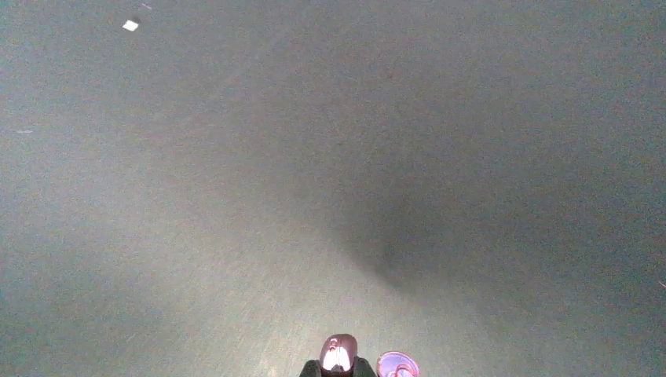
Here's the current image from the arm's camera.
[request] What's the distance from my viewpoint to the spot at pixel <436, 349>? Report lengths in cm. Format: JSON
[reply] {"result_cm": 15.1}
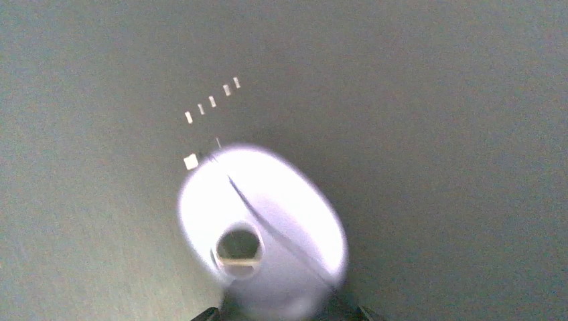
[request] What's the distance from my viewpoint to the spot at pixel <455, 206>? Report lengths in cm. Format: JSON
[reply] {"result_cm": 11.6}
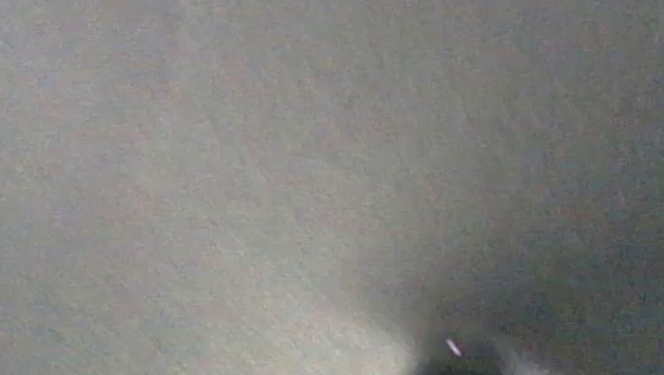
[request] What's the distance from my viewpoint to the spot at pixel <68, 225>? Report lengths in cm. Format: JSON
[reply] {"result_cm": 17.8}
